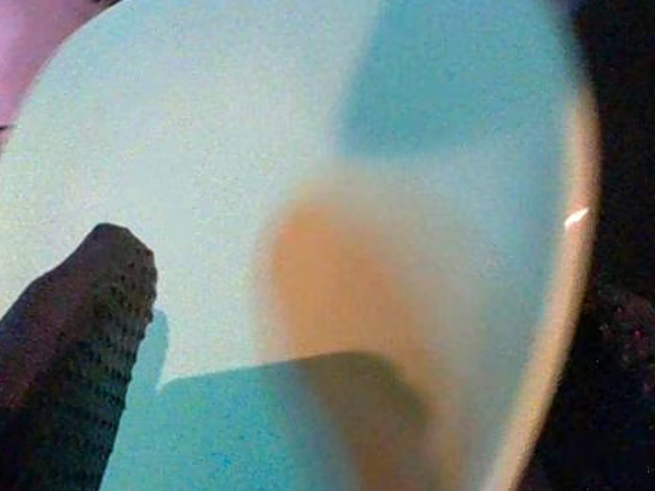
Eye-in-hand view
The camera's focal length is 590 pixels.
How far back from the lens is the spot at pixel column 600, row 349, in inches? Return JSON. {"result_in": 3.0}
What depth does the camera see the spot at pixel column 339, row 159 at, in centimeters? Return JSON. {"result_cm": 12.9}
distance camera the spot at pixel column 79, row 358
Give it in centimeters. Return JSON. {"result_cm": 6.9}
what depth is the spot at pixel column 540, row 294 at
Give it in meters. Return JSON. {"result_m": 0.080}
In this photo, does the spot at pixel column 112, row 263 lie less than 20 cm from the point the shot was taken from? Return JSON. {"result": true}
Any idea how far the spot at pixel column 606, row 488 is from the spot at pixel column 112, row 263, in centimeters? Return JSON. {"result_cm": 7.3}
